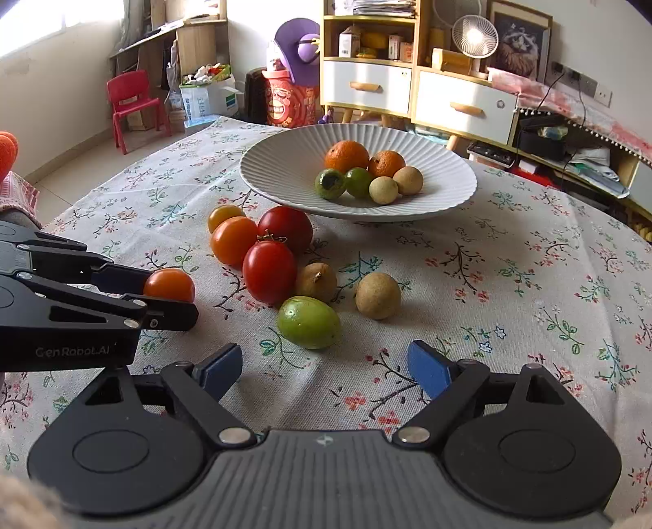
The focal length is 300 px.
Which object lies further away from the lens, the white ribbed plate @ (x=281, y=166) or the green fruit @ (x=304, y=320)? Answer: white ribbed plate
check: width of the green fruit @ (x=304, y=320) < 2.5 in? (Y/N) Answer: Y
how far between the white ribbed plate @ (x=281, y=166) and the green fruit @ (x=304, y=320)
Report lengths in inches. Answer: 7.1
